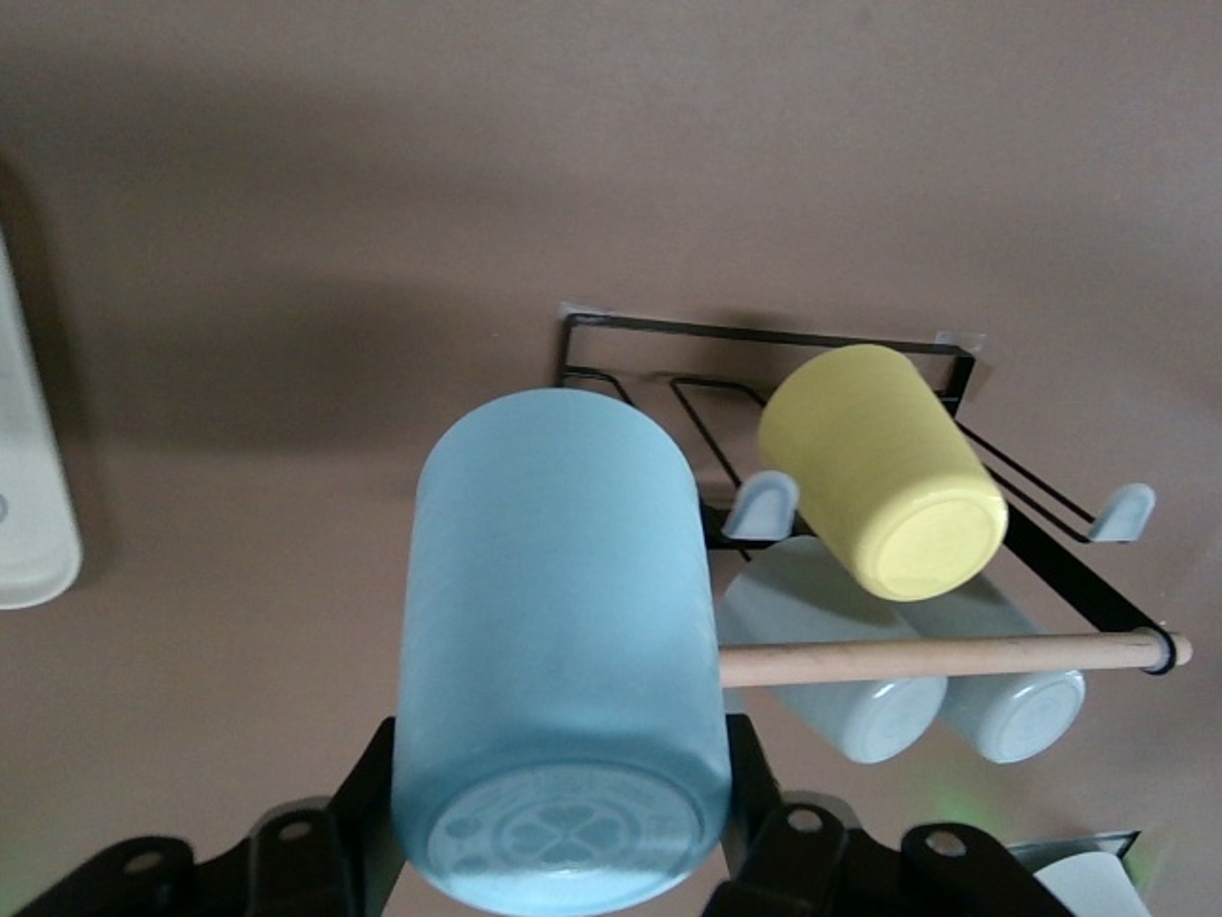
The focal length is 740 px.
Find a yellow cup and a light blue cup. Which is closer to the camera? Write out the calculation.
Yellow cup: pixel (902, 501), depth ≈ 24.4 cm
Light blue cup: pixel (562, 759), depth ≈ 11.2 cm
Comparison: 11.2 < 24.4
Closer to the camera: light blue cup
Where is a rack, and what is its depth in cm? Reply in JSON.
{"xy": [646, 362], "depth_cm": 37.7}
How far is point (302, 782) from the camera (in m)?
0.471
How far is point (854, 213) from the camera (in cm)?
36.4
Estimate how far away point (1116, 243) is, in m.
0.405
